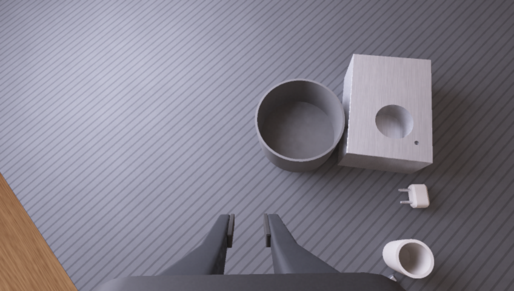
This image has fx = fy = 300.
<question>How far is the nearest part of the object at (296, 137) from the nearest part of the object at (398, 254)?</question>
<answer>15.2 cm</answer>
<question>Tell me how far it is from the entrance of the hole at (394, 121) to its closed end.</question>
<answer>3.8 cm</answer>
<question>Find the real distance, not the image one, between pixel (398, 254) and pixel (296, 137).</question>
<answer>23.3 cm</answer>
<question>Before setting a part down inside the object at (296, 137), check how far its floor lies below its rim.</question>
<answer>7.5 cm</answer>
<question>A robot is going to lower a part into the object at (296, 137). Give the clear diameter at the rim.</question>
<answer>12.7 cm</answer>
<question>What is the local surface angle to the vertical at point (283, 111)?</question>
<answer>90°</answer>
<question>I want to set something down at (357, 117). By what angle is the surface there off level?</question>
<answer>0°</answer>
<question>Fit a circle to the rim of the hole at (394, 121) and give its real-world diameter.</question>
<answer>5.4 cm</answer>
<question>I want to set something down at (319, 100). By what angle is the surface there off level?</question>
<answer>90°</answer>
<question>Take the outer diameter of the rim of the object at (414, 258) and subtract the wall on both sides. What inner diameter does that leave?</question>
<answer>4.0 cm</answer>
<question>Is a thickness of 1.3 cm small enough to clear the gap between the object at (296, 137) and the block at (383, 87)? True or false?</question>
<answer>False</answer>
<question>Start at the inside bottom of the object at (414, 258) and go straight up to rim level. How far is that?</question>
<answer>6.0 cm</answer>
